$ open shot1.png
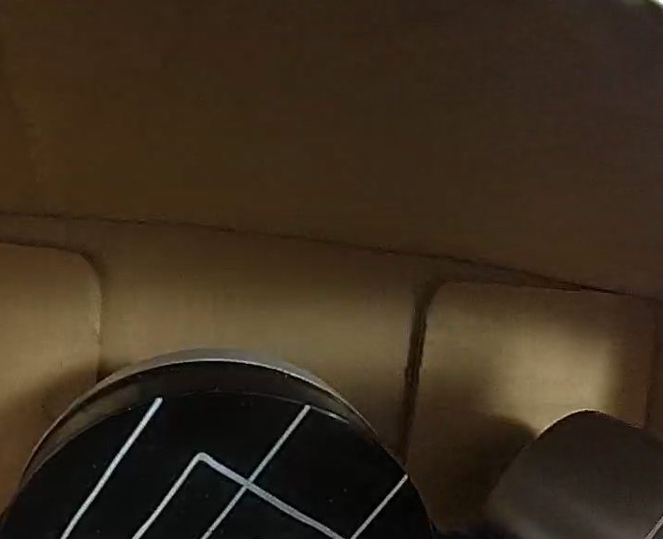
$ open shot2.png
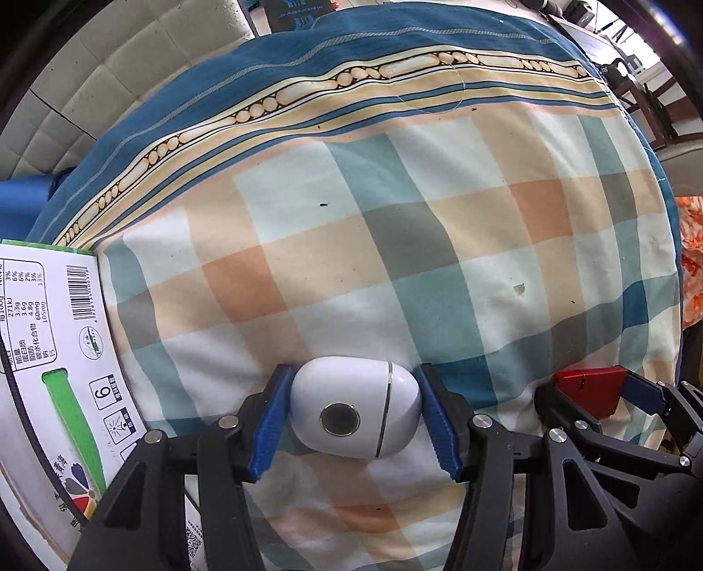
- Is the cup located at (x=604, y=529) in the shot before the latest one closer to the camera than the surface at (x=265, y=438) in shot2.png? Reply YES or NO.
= NO
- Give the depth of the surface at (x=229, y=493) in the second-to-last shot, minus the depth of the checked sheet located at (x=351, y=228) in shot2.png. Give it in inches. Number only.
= -1
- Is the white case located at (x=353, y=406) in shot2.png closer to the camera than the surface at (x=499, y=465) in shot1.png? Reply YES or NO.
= YES
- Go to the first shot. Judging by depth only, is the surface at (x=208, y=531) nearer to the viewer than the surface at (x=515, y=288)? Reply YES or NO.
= YES
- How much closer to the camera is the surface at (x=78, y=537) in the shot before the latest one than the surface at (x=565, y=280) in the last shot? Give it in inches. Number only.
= 1
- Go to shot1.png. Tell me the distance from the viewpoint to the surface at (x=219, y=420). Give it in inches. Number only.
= 3
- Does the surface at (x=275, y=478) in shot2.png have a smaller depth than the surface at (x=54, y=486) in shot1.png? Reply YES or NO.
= NO
